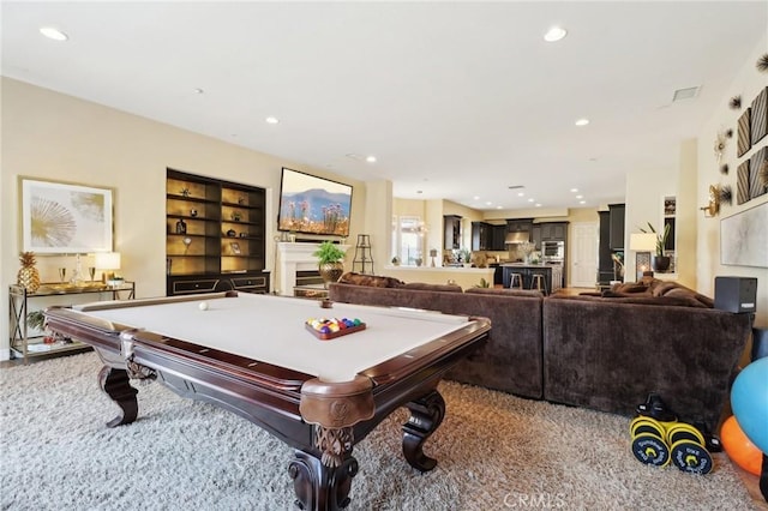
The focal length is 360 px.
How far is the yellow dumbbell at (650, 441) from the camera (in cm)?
189.7
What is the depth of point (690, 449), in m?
1.84
